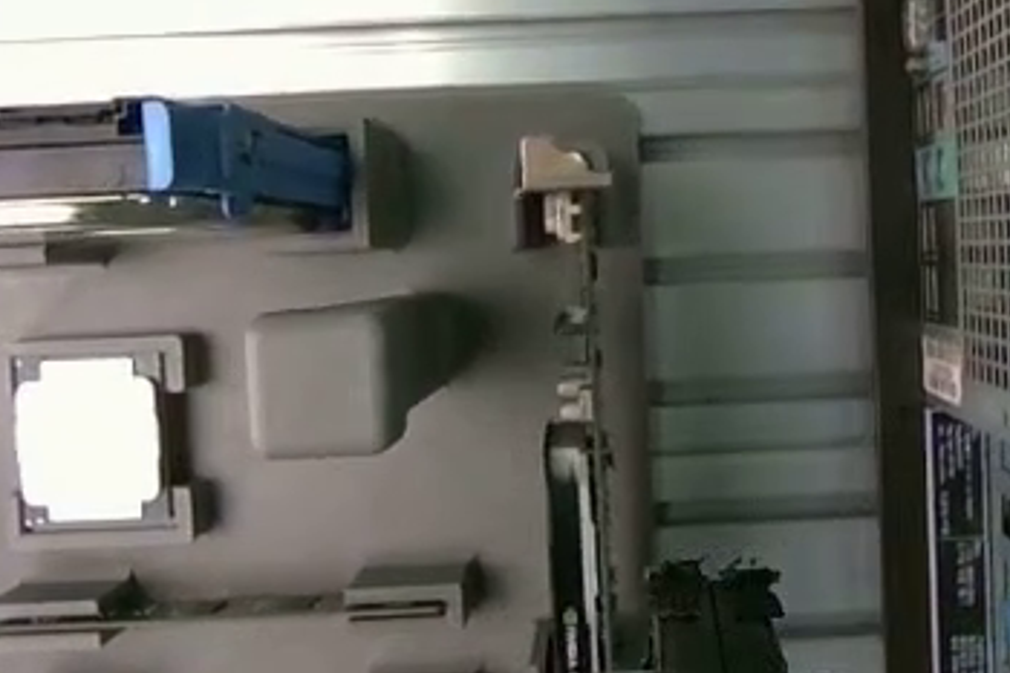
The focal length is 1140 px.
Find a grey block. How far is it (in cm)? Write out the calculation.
Location: (339, 379)
Edges: (355, 304), (364, 454)
Span in the image = √((364 − 355)² + (454 − 304)²) = 150 px
Real span ≈ 3.0 cm
Distance from the camera = focal length × real span / span in the image = 1140 × 3.0 / 150 = 22.8 cm
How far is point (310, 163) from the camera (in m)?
0.293
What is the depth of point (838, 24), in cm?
36.8
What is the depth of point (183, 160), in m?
0.207
